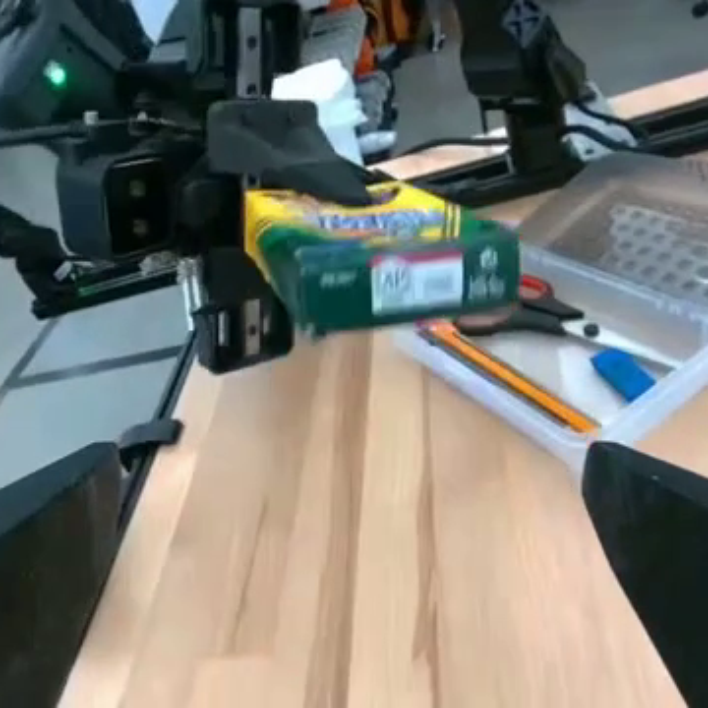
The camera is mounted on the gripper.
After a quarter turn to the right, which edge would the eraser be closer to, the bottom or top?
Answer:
bottom
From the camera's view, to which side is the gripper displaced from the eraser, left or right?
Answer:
left
